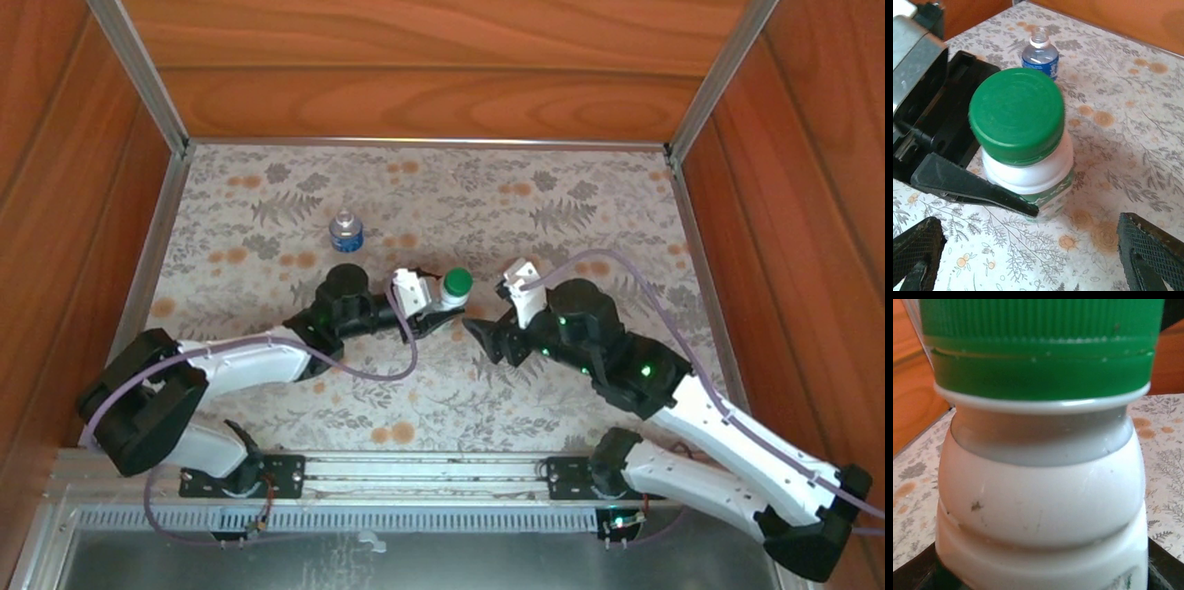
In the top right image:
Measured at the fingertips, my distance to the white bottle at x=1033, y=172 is 3 cm.
